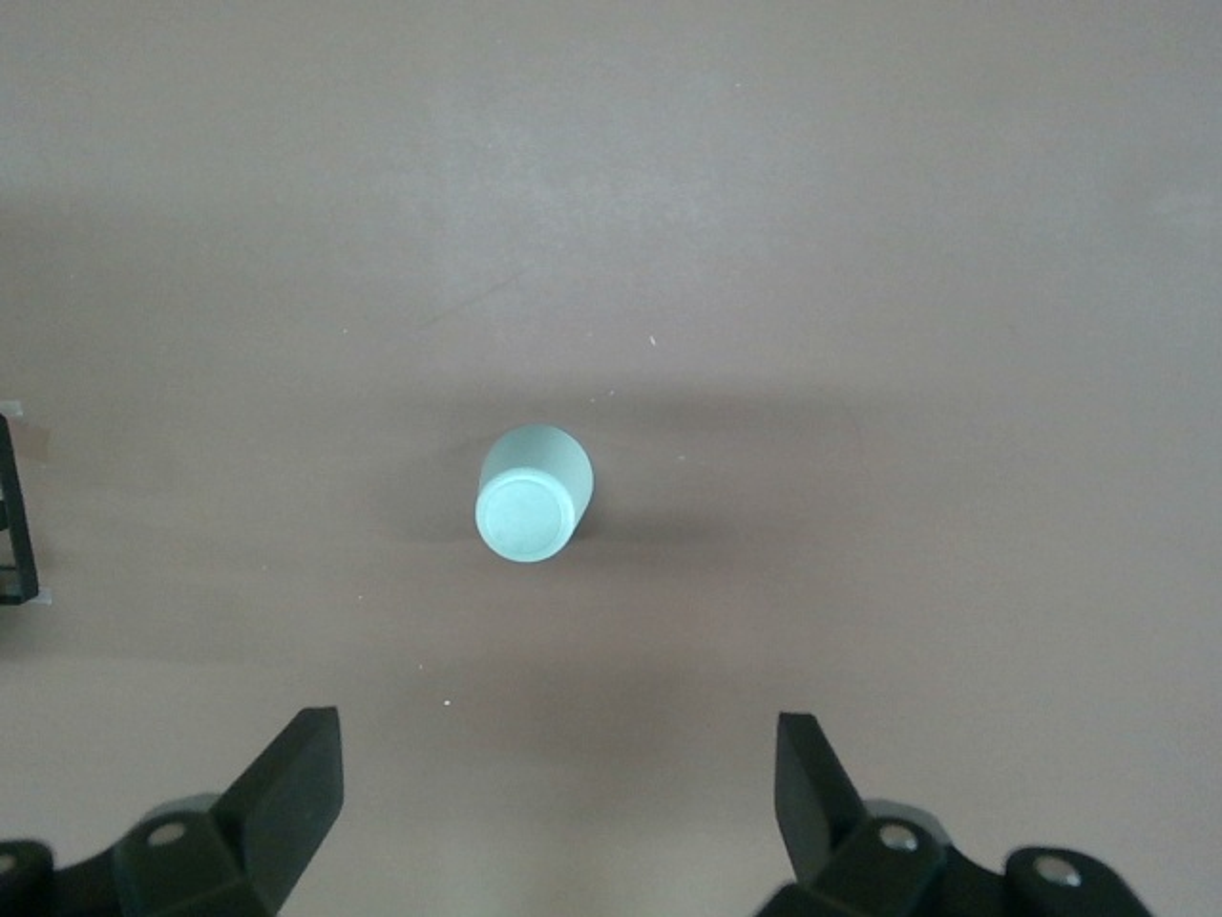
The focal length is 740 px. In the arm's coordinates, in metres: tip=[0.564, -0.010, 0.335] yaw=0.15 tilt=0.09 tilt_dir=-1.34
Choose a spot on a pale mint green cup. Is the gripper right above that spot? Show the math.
Pale mint green cup: pixel (537, 478)
Where the gripper would land: (590, 448)
Error right in the picture ≈ -0.028 m
Error up in the picture ≈ -0.001 m
Picture right, in the arm's axes = (cos(yaw), sin(yaw)) = (cos(0.15), sin(0.15)) = (0.989, 0.149)
Picture up, in the arm's axes = (-sin(yaw), cos(yaw)) = (-0.149, 0.989)
Move = error right × picture right + error up × picture up = -0.028 × (0.989, 0.149) + (-0.001) × (-0.149, 0.989) = (-0.028, -0.005) m
New position = tip + move = (0.564, -0.010) + (-0.028, -0.005) = (0.536, -0.015) m
Length of the move = √((-0.028)² + (-0.005)²) = 0.028 m
Lined up (within 0.02 m)? 0.028 ≥ 0.02, so no
